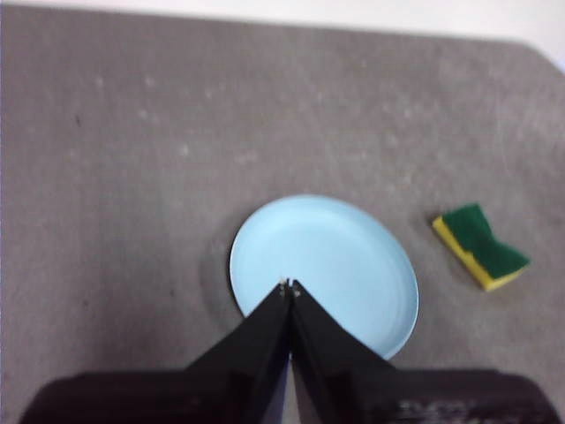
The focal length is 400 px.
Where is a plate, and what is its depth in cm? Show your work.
Pixel: (324, 273)
Edge pixels: (234, 241), (419, 296)
Size in pixels = sqrt((419 - 234)^2 + (296 - 241)^2) = 193 px
True size ≈ 20.3 cm
Depth = focal length * true size / size in pixels = 400 * 20.3 / 193 = 42.1 cm
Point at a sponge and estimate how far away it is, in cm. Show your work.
Pixel: (481, 246)
Edge pixels: (451, 210), (511, 280)
Size in pixels = sqrt((511 - 451)^2 + (280 - 210)^2) = 92 px
True size ≈ 10.6 cm
Depth = focal length * true size / size in pixels = 400 * 10.6 / 92 = 46.1 cm
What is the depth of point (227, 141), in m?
0.533
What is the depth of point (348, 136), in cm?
60.6
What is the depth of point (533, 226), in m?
0.581
